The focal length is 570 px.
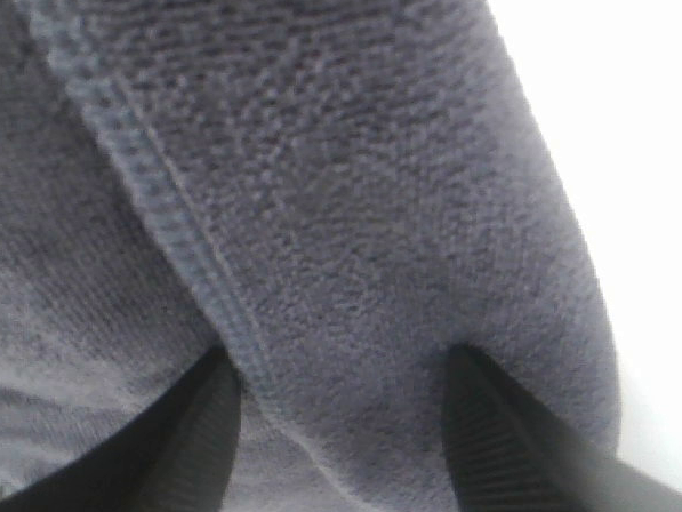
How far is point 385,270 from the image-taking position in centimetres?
10.0

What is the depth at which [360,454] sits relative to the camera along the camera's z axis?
12.7cm

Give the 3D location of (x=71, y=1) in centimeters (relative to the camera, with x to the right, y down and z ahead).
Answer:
(-3.5, -3.3, 7.3)

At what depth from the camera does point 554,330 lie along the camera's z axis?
12.2cm

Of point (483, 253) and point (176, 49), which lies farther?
point (483, 253)

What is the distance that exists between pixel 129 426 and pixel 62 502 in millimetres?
20

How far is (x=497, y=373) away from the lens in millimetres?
104

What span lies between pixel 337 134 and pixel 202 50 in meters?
0.022

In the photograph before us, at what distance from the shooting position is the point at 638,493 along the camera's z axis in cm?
6.9

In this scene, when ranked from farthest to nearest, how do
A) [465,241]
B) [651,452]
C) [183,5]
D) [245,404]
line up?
[651,452], [245,404], [465,241], [183,5]

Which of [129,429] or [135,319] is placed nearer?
[129,429]

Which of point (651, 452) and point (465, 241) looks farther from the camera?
point (651, 452)

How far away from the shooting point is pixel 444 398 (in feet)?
0.392

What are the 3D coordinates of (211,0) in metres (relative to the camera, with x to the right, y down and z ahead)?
(-0.017, -0.034, 0.076)

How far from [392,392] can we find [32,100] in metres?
0.083

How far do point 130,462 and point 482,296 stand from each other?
0.066 m

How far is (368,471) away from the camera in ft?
0.431

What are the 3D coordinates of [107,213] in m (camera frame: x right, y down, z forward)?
(-0.038, -0.007, 0.094)

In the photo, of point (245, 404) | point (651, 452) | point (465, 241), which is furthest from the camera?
point (651, 452)

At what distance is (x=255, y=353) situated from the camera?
10.4 cm

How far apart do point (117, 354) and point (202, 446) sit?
0.106 feet

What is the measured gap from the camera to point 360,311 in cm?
10.4
